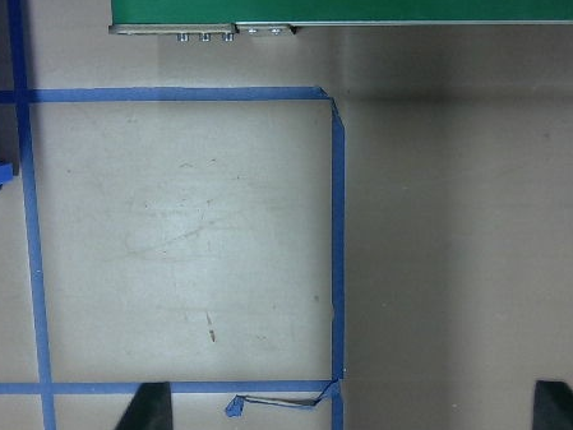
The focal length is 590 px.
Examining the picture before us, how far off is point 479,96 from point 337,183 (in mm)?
127

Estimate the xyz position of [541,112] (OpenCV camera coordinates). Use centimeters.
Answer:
(19.5, -7.8, 44.2)

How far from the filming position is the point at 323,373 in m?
0.496

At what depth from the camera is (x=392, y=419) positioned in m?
0.503

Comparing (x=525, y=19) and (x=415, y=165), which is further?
(x=415, y=165)

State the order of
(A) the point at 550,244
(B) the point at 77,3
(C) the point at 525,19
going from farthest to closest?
(A) the point at 550,244 > (B) the point at 77,3 > (C) the point at 525,19

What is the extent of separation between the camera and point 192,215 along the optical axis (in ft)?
1.541

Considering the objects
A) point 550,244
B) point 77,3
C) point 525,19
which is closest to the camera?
point 525,19

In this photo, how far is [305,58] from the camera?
0.439 metres

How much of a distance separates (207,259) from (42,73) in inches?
7.43

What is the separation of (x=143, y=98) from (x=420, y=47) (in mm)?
213

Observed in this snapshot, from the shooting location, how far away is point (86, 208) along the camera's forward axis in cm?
47.2

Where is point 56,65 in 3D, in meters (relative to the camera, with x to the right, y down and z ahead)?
(-0.173, -0.113, 0.447)

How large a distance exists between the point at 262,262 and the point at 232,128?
0.358 ft

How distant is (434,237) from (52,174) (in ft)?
0.993

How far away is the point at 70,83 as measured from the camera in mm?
450

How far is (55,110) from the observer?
455 mm

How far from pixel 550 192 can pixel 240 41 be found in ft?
0.875

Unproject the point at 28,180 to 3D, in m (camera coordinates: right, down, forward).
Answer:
(-0.200, -0.027, 0.468)

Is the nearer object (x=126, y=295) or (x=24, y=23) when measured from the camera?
(x=24, y=23)

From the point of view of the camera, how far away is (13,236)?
0.479 meters

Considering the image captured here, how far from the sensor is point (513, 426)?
501mm
